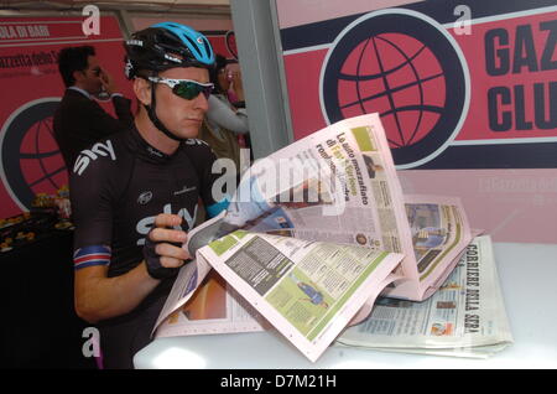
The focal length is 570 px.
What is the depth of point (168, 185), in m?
1.77
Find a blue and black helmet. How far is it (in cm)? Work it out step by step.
Position in the image: (167, 48)
Edge pixels: (126, 52), (211, 46)
Apparent size = √((211 − 126)² + (52 − 46)²) = 85 px
True size ≈ 24.0 cm
Depth = focal length × true size ÷ apparent size = 570 × 24.0 ÷ 85 = 160.9 cm
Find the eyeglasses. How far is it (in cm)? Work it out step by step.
Position in the image: (186, 87)
Edge pixels: (149, 79), (212, 91)
Apparent size = √((212 − 149)² + (91 − 79)²) = 64 px
True size ≈ 18.4 cm
Depth = focal length × true size ÷ apparent size = 570 × 18.4 ÷ 64 = 163.9 cm
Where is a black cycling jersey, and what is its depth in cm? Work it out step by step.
Position in the image: (133, 197)
Edge pixels: (76, 249), (199, 140)
Apparent size = √((199 − 76)² + (249 − 140)²) = 164 px
True size ≈ 48.7 cm
Depth = focal length × true size ÷ apparent size = 570 × 48.7 ÷ 164 = 169.3 cm
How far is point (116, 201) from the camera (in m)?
1.66
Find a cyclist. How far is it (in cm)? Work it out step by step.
Position in the image: (142, 191)
Edge pixels: (105, 364), (182, 25)
Apparent size = √((182 − 105)² + (364 − 25)²) = 348 px
True size ≈ 100.2 cm
Depth = focal length × true size ÷ apparent size = 570 × 100.2 ÷ 348 = 164.1 cm
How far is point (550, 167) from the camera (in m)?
1.43
